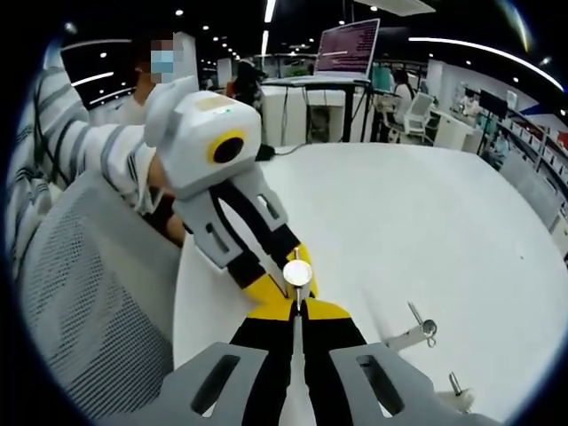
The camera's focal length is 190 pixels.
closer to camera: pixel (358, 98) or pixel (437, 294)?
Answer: Pixel (437, 294), I think.
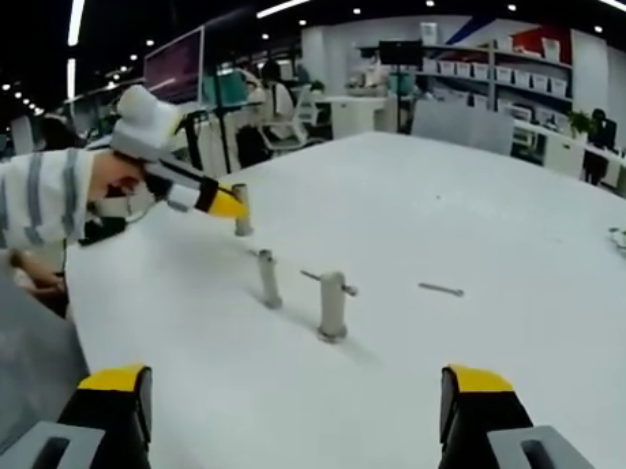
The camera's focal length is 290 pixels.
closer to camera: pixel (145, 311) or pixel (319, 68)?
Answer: Pixel (145, 311), I think.
